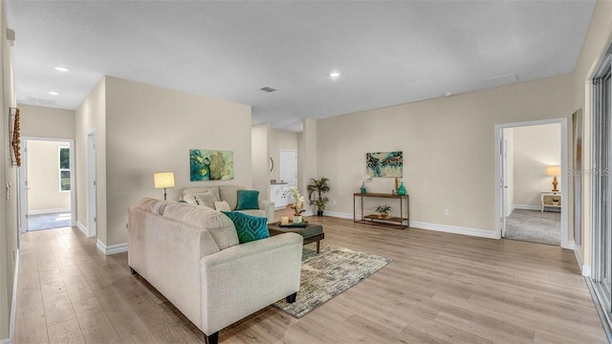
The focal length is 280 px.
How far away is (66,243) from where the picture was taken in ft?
15.6

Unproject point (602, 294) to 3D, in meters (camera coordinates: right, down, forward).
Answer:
(2.72, 1.12, 2.54)

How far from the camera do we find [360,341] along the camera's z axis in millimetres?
2014

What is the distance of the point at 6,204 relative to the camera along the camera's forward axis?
2105mm

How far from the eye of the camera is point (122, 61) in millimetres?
3572

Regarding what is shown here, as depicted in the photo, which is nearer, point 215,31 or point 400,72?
point 215,31

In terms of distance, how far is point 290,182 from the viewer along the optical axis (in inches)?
384

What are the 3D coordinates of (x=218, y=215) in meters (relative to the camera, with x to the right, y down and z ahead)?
(-0.69, 0.34, 2.18)

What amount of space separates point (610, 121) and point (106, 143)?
18.9ft

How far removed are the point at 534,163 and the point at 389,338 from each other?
27.8 feet

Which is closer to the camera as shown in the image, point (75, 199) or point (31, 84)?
point (31, 84)

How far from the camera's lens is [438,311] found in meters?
2.42

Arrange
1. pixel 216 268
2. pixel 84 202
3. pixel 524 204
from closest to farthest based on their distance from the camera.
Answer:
1. pixel 216 268
2. pixel 84 202
3. pixel 524 204

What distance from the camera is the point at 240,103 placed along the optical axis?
19.1ft

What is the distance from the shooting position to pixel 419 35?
9.75 ft

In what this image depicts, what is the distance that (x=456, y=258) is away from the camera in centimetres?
384

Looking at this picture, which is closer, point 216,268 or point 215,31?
point 216,268

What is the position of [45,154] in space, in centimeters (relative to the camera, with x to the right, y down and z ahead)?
(-749, -51, 797)

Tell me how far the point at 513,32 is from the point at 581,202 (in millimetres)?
2165

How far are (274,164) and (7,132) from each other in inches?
282

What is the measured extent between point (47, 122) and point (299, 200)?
19.3 ft

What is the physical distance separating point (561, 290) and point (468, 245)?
167cm

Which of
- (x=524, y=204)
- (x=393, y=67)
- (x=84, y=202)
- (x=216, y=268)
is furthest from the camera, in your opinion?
(x=524, y=204)
